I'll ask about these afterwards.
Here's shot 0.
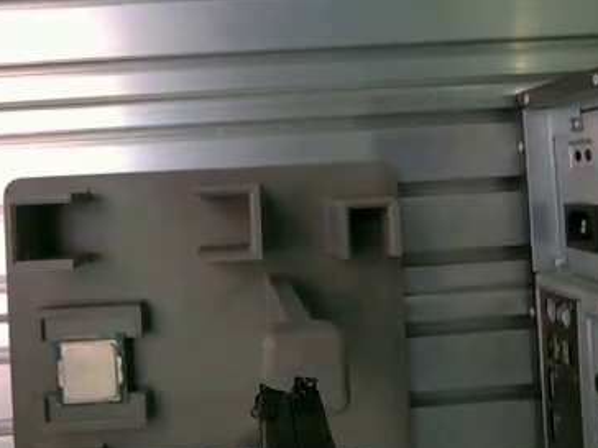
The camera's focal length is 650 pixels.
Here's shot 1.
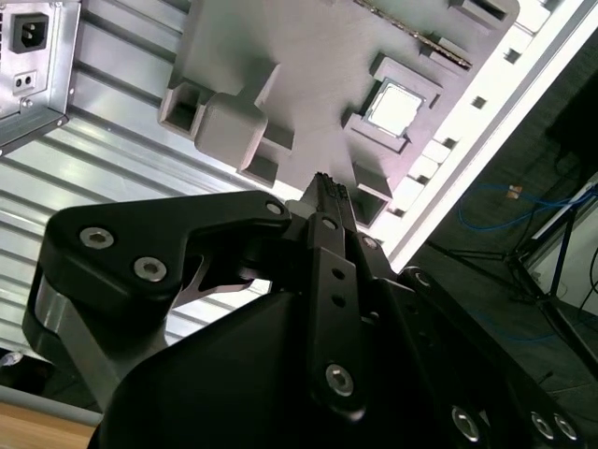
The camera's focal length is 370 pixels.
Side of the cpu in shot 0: left.
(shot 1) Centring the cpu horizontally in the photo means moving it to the left.
